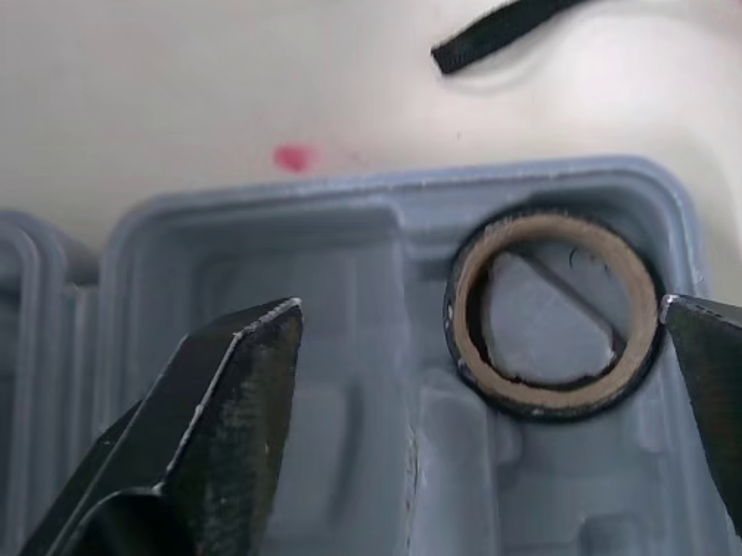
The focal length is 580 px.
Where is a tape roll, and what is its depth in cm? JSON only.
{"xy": [534, 400], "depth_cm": 11.4}
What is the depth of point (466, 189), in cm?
11.7
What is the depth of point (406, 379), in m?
0.12
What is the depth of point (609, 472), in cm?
11.1
